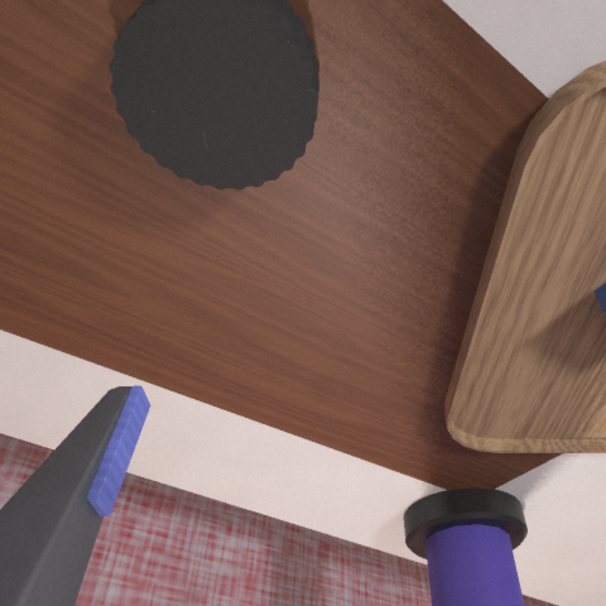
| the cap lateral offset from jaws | Left by 0.05 m. |
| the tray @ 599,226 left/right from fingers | Right by 0.08 m. |
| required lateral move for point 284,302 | Left. |
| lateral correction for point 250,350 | Left. |
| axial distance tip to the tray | 0.11 m. |
